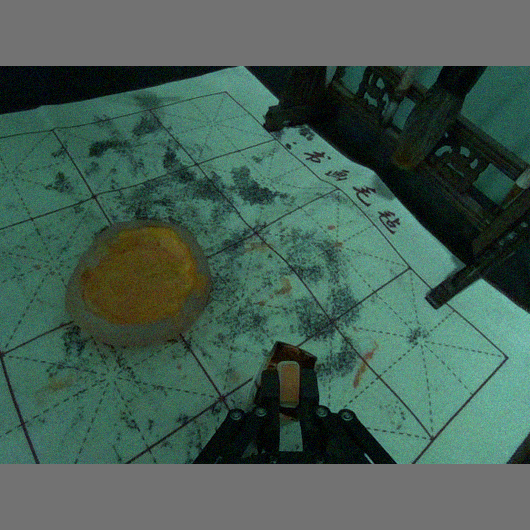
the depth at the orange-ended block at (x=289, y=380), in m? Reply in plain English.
Measured from the camera, the orange-ended block at (x=289, y=380) is 0.151 m away.
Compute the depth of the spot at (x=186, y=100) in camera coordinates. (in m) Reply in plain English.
From the lens, the spot at (x=186, y=100) is about 0.403 m away.
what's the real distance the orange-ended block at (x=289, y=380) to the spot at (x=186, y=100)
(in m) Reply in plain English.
Measured in 3D, the distance from the orange-ended block at (x=289, y=380) to the spot at (x=186, y=100) is 0.358 m.
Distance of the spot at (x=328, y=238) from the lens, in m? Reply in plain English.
The spot at (x=328, y=238) lies at roughly 0.307 m from the camera.
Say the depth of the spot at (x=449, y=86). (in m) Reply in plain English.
Relative to the camera, the spot at (x=449, y=86) sits at a depth of 0.239 m.
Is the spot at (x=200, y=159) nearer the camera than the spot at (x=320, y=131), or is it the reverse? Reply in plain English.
Of the spot at (x=200, y=159) and the spot at (x=320, y=131), the one in front from the camera's view is the spot at (x=200, y=159).
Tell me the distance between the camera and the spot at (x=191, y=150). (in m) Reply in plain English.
The distance from the camera to the spot at (x=191, y=150) is 0.356 m.
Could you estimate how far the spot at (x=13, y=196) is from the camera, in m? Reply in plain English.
As far as I can tell, the spot at (x=13, y=196) is 0.289 m from the camera.
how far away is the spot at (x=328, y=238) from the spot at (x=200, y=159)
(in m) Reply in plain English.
Straight-line distance, the spot at (x=200, y=159) to the spot at (x=328, y=238): 0.149 m.
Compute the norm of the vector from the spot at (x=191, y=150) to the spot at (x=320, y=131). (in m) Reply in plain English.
As the crow flies, the spot at (x=191, y=150) to the spot at (x=320, y=131) is 0.152 m.
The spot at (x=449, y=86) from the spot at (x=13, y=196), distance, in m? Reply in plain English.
The vector from the spot at (x=449, y=86) to the spot at (x=13, y=196) has a length of 0.338 m.
